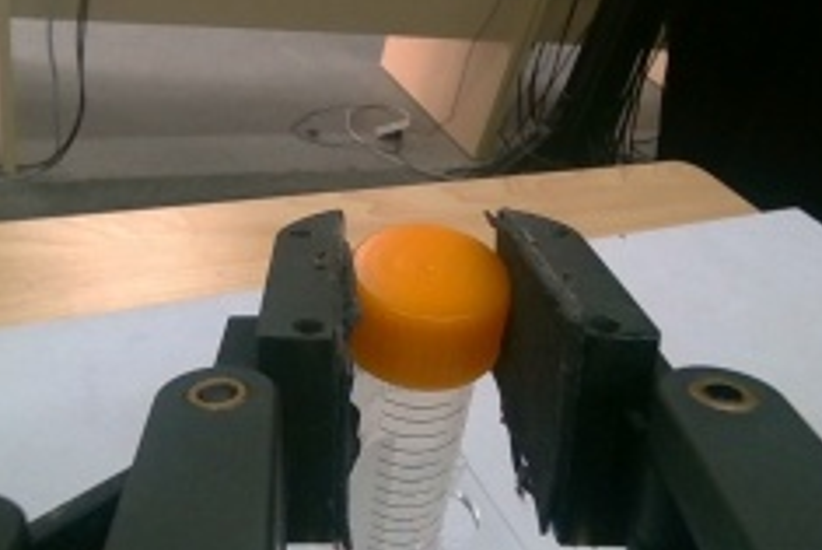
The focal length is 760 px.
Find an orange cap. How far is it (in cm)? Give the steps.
Location: (431, 275)
Opposite edges: (363, 304), (506, 310)
Apparent size = √((506 − 363)² + (310 − 304)²) = 143 px
Real size ≈ 1.7 cm
Depth = focal length × real size ÷ apparent size = 760 × 1.7 ÷ 143 = 9.0 cm
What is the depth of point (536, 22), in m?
1.773
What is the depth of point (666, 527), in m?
0.072
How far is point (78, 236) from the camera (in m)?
0.411
